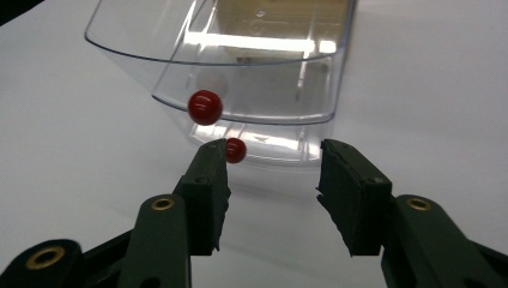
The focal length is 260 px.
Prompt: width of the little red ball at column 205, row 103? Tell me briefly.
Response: It's about 1.6 cm across.

